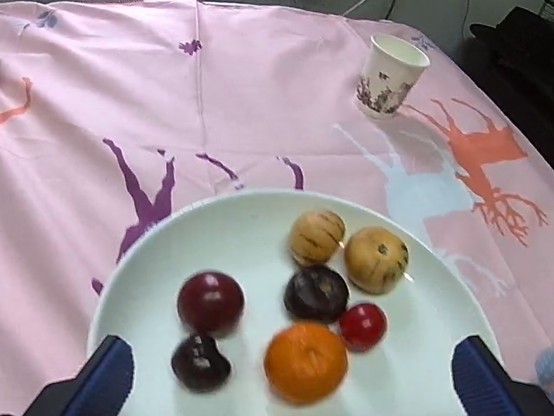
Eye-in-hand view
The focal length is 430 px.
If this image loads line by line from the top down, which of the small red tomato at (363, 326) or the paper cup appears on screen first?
The paper cup
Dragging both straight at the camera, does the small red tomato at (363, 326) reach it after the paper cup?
No
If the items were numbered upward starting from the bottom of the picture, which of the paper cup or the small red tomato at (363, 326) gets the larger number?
The paper cup
